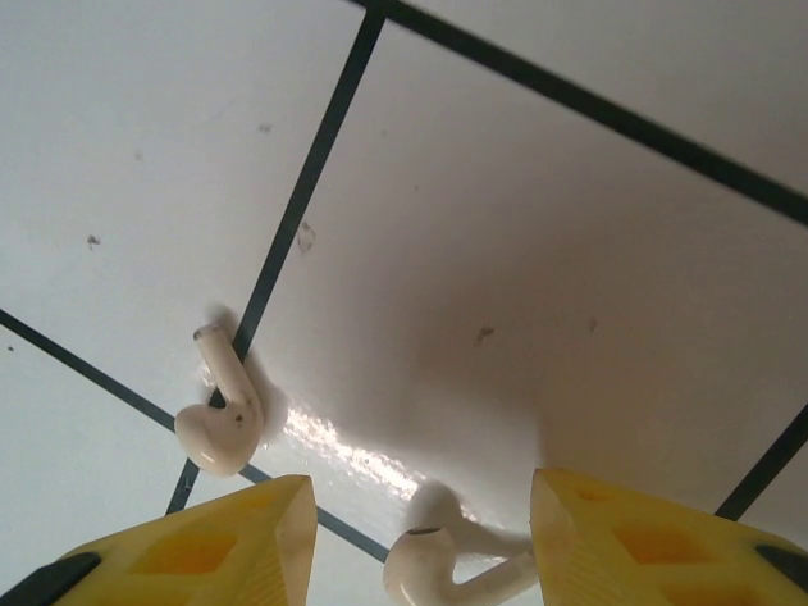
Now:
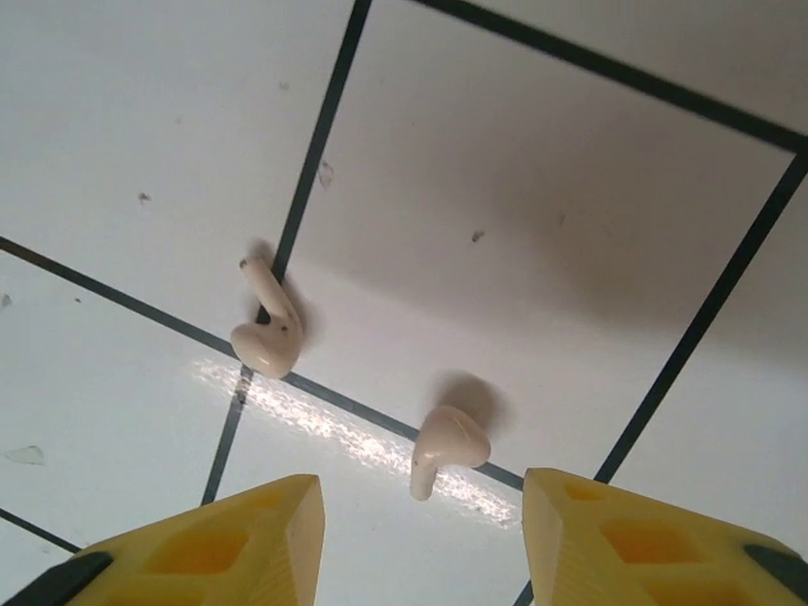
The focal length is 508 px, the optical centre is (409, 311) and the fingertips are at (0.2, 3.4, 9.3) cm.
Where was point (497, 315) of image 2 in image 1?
[497, 430]
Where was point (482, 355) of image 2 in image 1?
[467, 473]
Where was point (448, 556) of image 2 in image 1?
out of view
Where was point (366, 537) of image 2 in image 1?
out of view
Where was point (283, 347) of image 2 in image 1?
[234, 443]
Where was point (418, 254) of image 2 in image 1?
[409, 346]
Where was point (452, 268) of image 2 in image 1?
[450, 368]
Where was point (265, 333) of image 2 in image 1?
[214, 423]
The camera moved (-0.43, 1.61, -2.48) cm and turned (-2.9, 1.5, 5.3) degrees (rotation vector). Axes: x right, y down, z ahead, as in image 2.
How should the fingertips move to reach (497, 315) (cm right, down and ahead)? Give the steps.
In image 1: (497, 430)
Lens distortion: small
Corrected for the turn = (497, 430) rotated by (2.9, -1.5, -5.3) degrees = (492, 395)
Shift in y = 395 - 315 = 80 px
Pixels from centre = 395 - 311 = 84 px
Depth = (focal length · move down - pixels from centre · move ahead) / shift = (508 · 1.61 - 84 · (-2.48)) / 80 = (817.88 - (-208.32)) / 80 = 1026.2 / 80 = 12.8 cm
Right of the camera = (x - centre x) · depth / focal length = (497 - 409) · 12.8 / 508 = 2.2 cm
Down from the camera = (y - centre y) · depth / focal length = (315 - 311) · 12.8 / 508 = 0.1 cm
Offset = (right, down, depth) - fingertips = (2.2, 0.1, 12.8) - (0.2, 3.4, 9.3) = (2.0, -3.3, 3.5) cm
Between the fingers? no
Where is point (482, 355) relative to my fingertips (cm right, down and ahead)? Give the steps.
In image 1: (467, 473)
Lens distortion: small
Corrected for the turn = (467, 473) rotated by (2.9, -1.5, -5.3) degrees = (466, 439)
Shift in y = 439 - 355 = 84 px
Pixels from centre = 439 - 311 = 128 px
Depth = (focal length · move down - pixels from centre · move ahead) / shift = (508 · 1.61 - 128 · (-2.48)) / 84 = (817.88 - (-317.44)) / 84 = 1135.32 / 84 = 13.5 cm
Right of the camera = (x - centre x) · depth / focal length = (482 - 409) · 13.5 / 508 = 1.9 cm
Down from the camera = (y - centre y) · depth / focal length = (355 - 311) · 13.5 / 508 = 1.2 cm
Offset = (right, down, depth) - fingertips = (1.9, 1.2, 13.5) - (0.2, 3.4, 9.3) = (1.7, -2.2, 4.2) cm
Between the fingers? no
